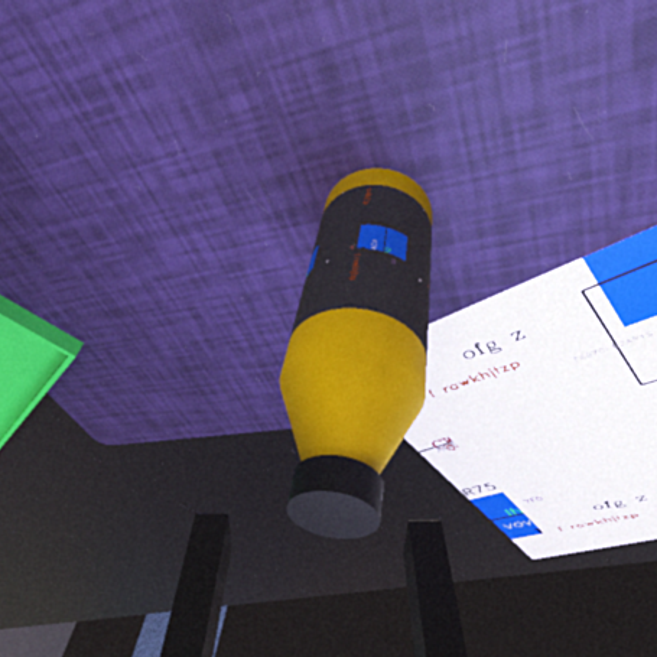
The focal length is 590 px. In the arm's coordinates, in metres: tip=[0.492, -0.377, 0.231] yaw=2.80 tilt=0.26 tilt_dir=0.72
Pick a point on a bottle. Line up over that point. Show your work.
Bottle: pixel (358, 350)
Going straight down, the gripper lands at: (383, 129)
Gap right in the picture ~ 0.002 m
Gap up in the picture ~ -0.021 m
Picture right, in the arm's axes = (cos(yaw), sin(yaw)) = (cos(2.80), sin(2.80)) = (-0.942, 0.335)
Picture up, in the arm's axes = (-sin(yaw), cos(yaw)) = (-0.335, -0.942)
Move = gap right * picture right + gap up * picture up = 0.002 * (-0.942, 0.335) + (-0.021) * (-0.335, -0.942) = (0.005, 0.020) m
Goal = tip + move = (0.492, -0.377) + (0.005, 0.020) = (0.497, -0.357) m
Distance to move = sqrt(0.005**2 + 0.020**2) = 0.021 m
Lined up to begin with (within 0.02 m)? 0.021 >= 0.02, so no
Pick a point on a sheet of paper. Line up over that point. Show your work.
Sheet of paper: pixel (601, 405)
Going straight down, the gripper lands at: (383, 129)
Gap right in the picture ~ 0.154 m
Gap up in the picture ~ -0.170 m
Picture right, in the arm's axes = (cos(yaw), sin(yaw)) = (cos(2.80), sin(2.80)) = (-0.942, 0.335)
Picture up, in the arm's axes = (-sin(yaw), cos(yaw)) = (-0.335, -0.942)
Move = gap right * picture right + gap up * picture up = 0.154 * (-0.942, 0.335) + (-0.170) * (-0.335, -0.942) = (-0.088, 0.212) m
Goal = tip + move = (0.492, -0.377) + (-0.088, 0.212) = (0.404, -0.165) m
Distance to move = sqrt((-0.088)**2 + 0.212**2) = 0.230 m
Lined up to begin with (within 0.02 m)? 0.230 >= 0.02, so no
